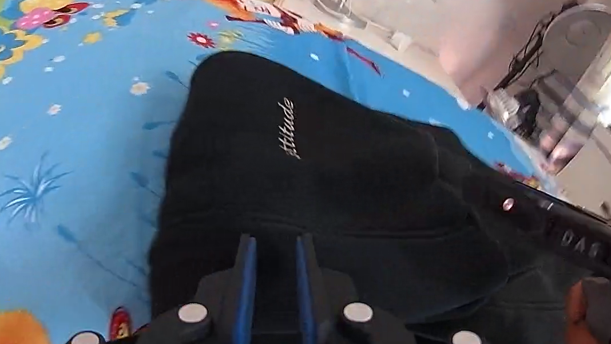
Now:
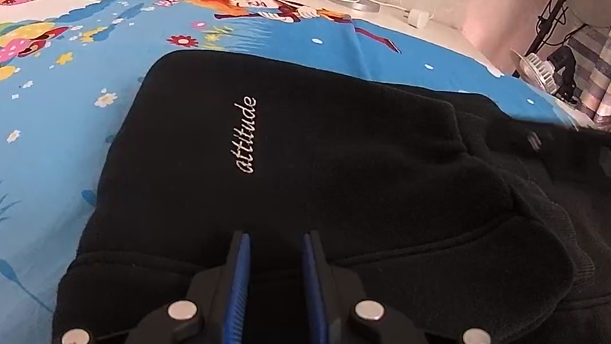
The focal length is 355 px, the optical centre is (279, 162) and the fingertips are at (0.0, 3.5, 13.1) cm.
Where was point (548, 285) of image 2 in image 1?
[486, 283]
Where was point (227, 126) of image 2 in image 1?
[273, 122]
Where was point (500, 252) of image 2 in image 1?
[454, 251]
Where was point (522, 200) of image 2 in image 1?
[471, 217]
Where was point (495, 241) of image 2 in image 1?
[451, 241]
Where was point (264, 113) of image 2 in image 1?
[300, 115]
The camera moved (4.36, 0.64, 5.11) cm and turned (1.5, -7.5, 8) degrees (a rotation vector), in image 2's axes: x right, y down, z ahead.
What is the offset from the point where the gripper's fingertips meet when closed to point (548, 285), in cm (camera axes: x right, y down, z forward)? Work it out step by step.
In image 1: (486, 283)
Lens distortion: too large to triangulate
Depth by eye ≈ 11.4 cm
Right of the camera ≈ 11.8 cm
Down from the camera ≈ 5.4 cm
From the fingertips = (right, down, depth) − fingertips = (11.8, 5.4, 11.4) − (0.0, 3.5, 13.1) = (11.8, 1.9, -1.7) cm
Is that point where the fingertips would close? no
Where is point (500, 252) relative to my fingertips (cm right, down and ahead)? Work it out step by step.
In image 1: (454, 251)
Lens distortion: too large to triangulate
Depth by eye ≈ 13.3 cm
Right of the camera ≈ 9.9 cm
Down from the camera ≈ 4.1 cm
From the fingertips = (right, down, depth) − fingertips = (9.9, 4.1, 13.3) − (0.0, 3.5, 13.1) = (9.9, 0.6, 0.2) cm
Is that point where the fingertips would close? no
